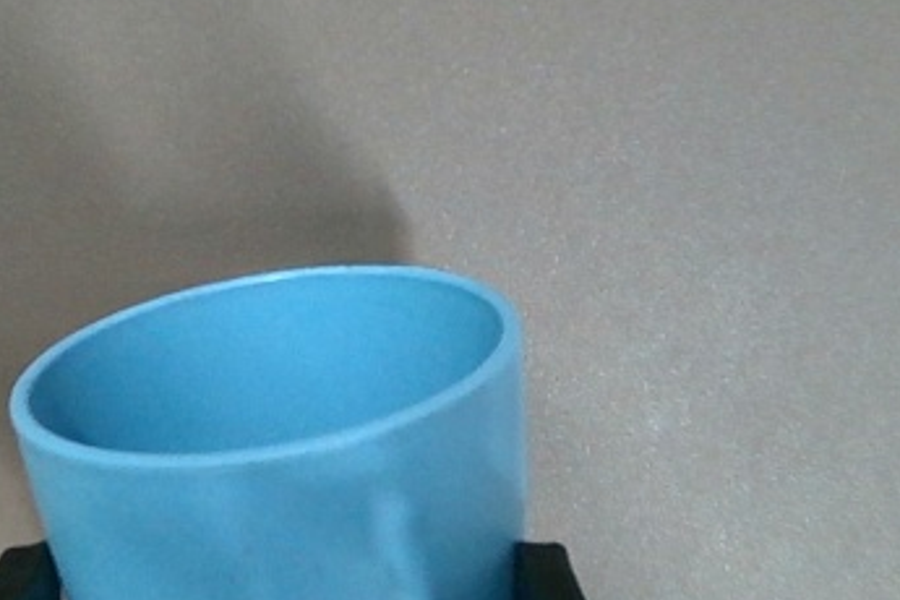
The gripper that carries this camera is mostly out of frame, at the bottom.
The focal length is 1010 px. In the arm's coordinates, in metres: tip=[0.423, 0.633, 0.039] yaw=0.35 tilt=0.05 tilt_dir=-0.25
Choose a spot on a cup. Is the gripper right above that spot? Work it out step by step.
Cup: pixel (275, 463)
Going straight down, the gripper lands at: (287, 580)
Offset right in the image ≈ 0.000 m
Offset up in the image ≈ 0.034 m
Image right, in the arm's axes = (cos(yaw), sin(yaw)) = (cos(0.35), sin(0.35)) = (0.939, 0.343)
Image up, in the arm's axes = (-sin(yaw), cos(yaw)) = (-0.343, 0.939)
Move = offset right × image right + offset up × image up = 0.000 × (0.939, 0.343) + 0.034 × (-0.343, 0.939) = (-0.012, 0.032) m
Target = tip + move = (0.423, 0.633) + (-0.012, 0.032) = (0.411, 0.665) m
Length of the move = √((-0.012)² + 0.032²) = 0.034 m
Lined up (within 0.02 m)? 0.034 ≥ 0.02, so no
